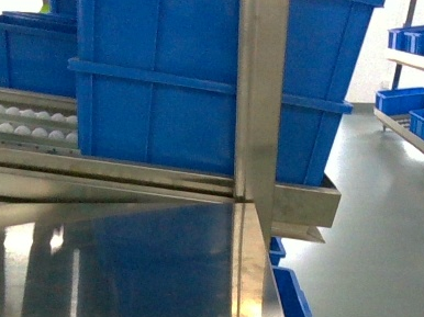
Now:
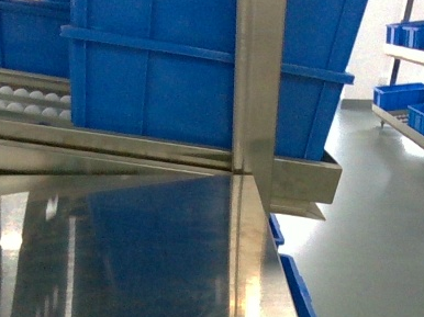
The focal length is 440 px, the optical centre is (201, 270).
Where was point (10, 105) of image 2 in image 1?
[18, 129]
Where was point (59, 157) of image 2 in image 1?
[66, 185]
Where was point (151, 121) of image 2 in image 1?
[155, 148]
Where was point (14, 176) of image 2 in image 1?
[23, 203]
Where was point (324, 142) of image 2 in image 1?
[324, 167]
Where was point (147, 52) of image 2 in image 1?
[152, 83]
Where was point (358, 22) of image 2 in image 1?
[356, 56]
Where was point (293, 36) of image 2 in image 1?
[293, 69]
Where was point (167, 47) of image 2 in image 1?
[171, 79]
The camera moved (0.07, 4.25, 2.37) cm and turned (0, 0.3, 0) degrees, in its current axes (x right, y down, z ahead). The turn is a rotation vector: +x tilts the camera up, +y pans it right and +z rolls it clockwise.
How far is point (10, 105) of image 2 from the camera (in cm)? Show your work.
In image 1: (18, 129)
Lens distortion: small
Without the rotation = (18, 129) rotated by (0, -0.3, 0) degrees = (15, 129)
Disparity in y = 129 - 105 = 24 px
Pixels from centre = 129 - 270 = -141 px
Depth = (focal length * move down - pixels from centre * move ahead) / disparity = (440 * 4.25 - (-141) * 2.37) / 24 = (1870 - (-334.17)) / 24 = 2204.17 / 24 = 91.8 cm
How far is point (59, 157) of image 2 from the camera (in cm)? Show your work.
In image 1: (66, 185)
Lens distortion: small
Without the rotation = (66, 185) rotated by (0, -0.3, 0) degrees = (63, 185)
Disparity in y = 185 - 157 = 28 px
Pixels from centre = 185 - 270 = -85 px
Depth = (focal length * move down - pixels from centre * move ahead) / disparity = (440 * 4.25 - (-85) * 2.37) / 28 = (1870 - (-201.45)) / 28 = 2071.45 / 28 = 74.0 cm
